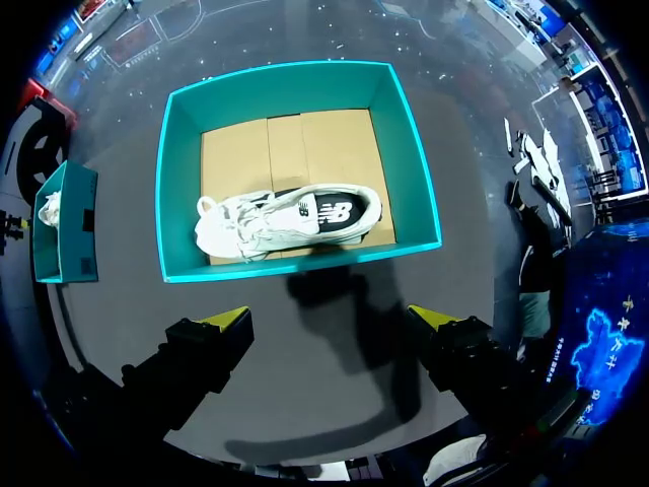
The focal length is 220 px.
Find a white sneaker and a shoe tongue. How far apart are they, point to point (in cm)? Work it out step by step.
White sneaker: pixel (256, 223), depth ~ 27.7 cm
Shoe tongue: pixel (298, 217), depth ~ 27.1 cm
Offset across the image ~ 6.0 cm
Depth offset = 27.7 - 27.1 = 0.6 cm
Straight-line distance = sqrt(offset across the image**2 + depth offset**2) = sqrt(6.0**2 + 0.6**2) = 6.0 cm
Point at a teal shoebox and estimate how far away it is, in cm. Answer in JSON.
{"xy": [291, 88], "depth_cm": 30.3}
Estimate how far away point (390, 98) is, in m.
0.293
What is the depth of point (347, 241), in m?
0.338
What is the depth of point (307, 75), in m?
0.277
